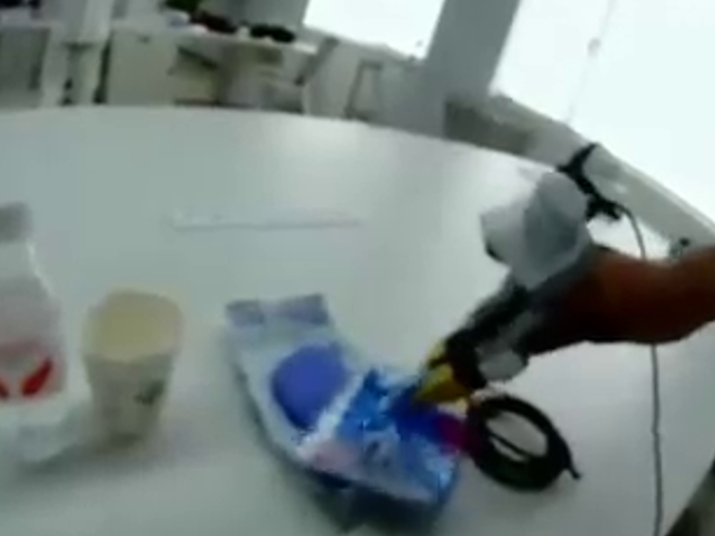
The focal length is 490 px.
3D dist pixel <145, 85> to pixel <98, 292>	311.8 centimetres
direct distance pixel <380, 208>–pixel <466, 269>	18.7 centimetres
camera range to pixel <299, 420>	35.4 centimetres
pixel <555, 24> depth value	259.8 centimetres
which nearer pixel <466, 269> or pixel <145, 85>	pixel <466, 269>
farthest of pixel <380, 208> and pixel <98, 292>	pixel <380, 208>
